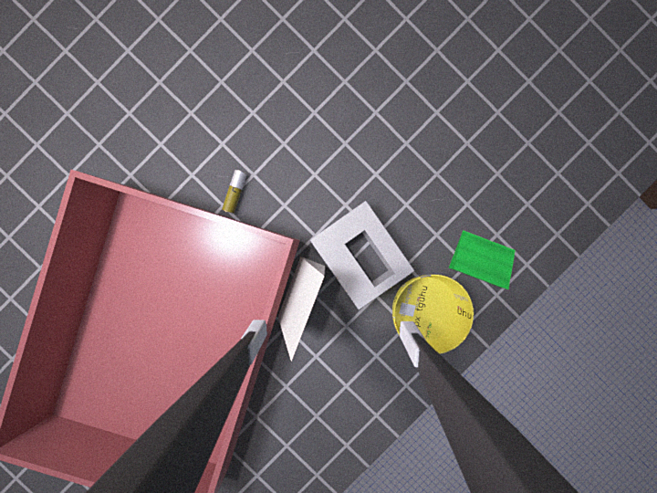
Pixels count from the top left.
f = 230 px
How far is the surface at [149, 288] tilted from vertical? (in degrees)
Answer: around 90°
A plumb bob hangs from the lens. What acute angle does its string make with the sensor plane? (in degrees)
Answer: around 89°
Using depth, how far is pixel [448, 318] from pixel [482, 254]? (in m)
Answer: around 0.089 m
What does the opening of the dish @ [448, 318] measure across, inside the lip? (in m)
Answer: around 0.088 m
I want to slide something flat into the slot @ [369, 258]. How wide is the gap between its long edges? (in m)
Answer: around 0.028 m
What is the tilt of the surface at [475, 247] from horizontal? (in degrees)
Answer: around 14°
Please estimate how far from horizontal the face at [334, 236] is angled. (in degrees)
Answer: around 0°
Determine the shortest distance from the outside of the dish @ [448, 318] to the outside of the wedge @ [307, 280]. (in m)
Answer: around 0.088 m
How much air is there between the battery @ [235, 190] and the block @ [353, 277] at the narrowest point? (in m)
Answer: around 0.099 m
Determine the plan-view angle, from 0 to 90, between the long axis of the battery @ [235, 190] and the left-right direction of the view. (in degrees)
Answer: around 71°
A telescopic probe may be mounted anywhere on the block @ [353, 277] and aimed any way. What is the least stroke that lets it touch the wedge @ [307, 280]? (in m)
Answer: around 0.005 m
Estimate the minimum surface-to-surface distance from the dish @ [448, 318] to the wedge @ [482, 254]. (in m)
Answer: around 0.016 m
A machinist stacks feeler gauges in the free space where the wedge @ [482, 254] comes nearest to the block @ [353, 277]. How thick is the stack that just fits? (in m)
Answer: around 0.053 m
